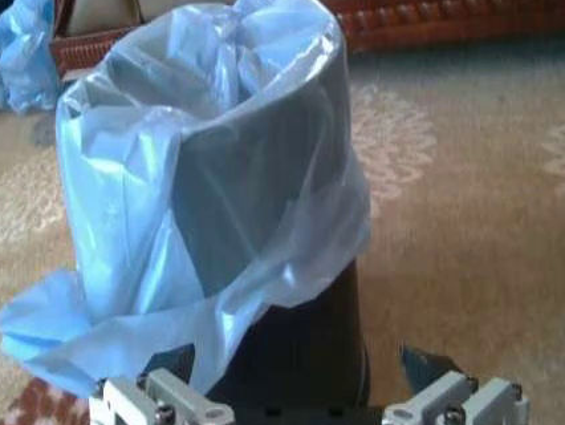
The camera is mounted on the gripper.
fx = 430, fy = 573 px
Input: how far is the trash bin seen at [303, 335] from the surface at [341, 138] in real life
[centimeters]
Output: 12.0 centimeters
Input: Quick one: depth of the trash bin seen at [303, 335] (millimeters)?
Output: 334 millimeters
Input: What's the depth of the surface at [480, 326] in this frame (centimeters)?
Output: 45.6 centimeters
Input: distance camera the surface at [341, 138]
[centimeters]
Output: 28.7 centimeters
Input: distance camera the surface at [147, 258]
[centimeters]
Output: 26.1 centimeters
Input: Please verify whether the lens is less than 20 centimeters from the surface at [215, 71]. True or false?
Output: False
